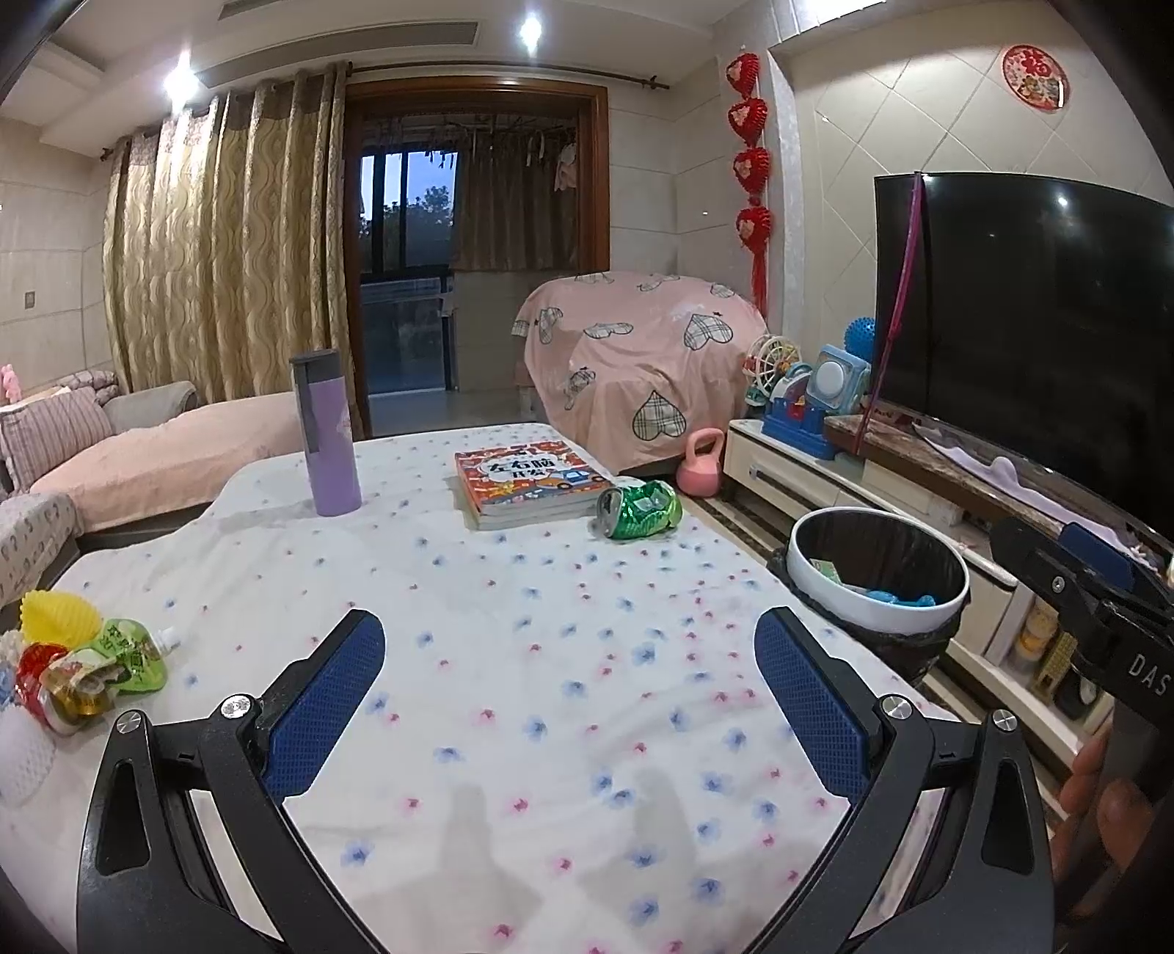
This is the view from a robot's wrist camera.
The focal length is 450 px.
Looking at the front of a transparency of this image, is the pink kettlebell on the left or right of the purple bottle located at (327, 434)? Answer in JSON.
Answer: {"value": "right"}
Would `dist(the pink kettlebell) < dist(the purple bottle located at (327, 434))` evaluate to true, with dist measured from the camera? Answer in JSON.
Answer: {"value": "no"}
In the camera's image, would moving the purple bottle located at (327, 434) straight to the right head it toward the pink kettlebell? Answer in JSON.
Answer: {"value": "yes"}
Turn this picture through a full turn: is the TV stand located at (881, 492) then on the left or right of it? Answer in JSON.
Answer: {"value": "right"}
